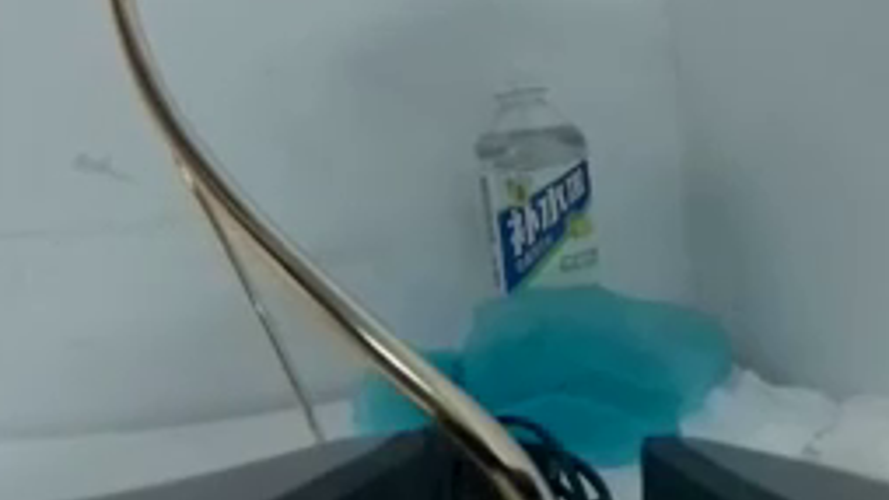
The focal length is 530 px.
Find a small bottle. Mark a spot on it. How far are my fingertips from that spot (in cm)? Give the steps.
Where the fingertips would meet: pixel (483, 438), depth ≈ 10.7 cm
Small bottle: pixel (537, 197), depth ≈ 28.9 cm
Forward = object depth − fingertip depth = 28.9 − 10.7 = 18.2 cm
Right of the fingertips ≈ 1.9 cm
Down from the fingertips ≈ -4.9 cm
Straight-line distance = √(forward² + right² + down²) = √(18.2² + 1.9² + (-4.9)²) = 18.9 cm
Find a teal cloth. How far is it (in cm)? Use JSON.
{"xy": [582, 351], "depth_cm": 25.0}
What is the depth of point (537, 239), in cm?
29.1
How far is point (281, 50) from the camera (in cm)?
29.5
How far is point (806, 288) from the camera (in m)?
0.249
